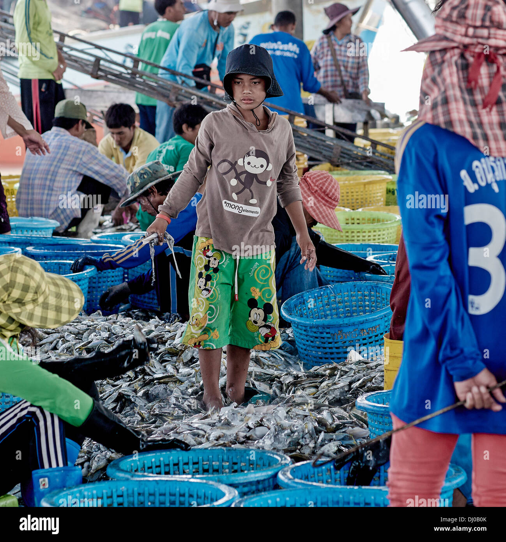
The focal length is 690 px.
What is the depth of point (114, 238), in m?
5.291
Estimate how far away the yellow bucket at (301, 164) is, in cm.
746.3
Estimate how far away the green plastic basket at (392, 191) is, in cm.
739.8
